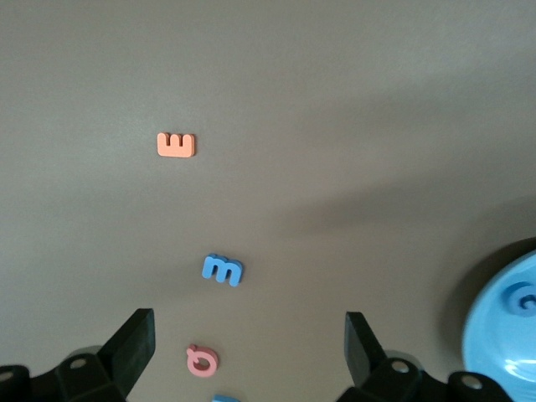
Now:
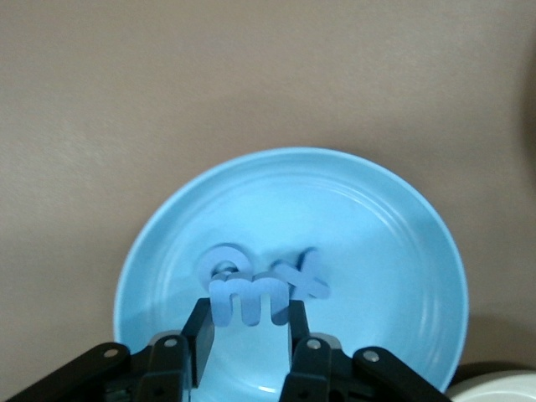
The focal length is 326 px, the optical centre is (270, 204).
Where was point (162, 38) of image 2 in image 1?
[512, 156]
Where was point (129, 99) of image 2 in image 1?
[481, 192]
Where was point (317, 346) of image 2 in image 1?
on the gripper
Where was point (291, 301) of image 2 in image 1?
on the gripper
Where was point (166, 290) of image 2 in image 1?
[483, 307]
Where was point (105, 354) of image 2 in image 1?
on the gripper
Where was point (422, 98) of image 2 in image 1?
out of view
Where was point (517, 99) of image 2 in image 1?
out of view
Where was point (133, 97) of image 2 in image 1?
[484, 191]
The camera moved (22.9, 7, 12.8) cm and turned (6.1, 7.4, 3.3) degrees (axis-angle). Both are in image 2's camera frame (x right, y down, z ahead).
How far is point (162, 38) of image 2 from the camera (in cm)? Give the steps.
In image 1: (512, 156)
Lens distortion: small
Without the rotation = (512, 156) rotated by (-6.1, -7.4, -3.3) degrees = (448, 182)
Disparity in x = 448 − 162 = 286 px
Pixels from centre = 448 − 270 = 178 px
Depth = (focal length × move right − pixels from centre × move ahead) / disparity = (326 × 22.9 − 178 × 12.8) / 286 = (7465.4 − 2278.4) / 286 = 5187 / 286 = 18.1 cm
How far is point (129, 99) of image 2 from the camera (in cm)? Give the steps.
In image 1: (481, 192)
Lens distortion: small
Without the rotation = (481, 192) rotated by (-6.1, -7.4, -3.3) degrees = (426, 216)
Disparity in x = 426 − 129 = 297 px
Pixels from centre = 426 − 270 = 156 px
Depth = (focal length × move right − pixels from centre × move ahead) / disparity = (326 × 22.9 − 156 × 12.8) / 297 = (7465.4 − 1996.8) / 297 = 5468.6 / 297 = 18.4 cm
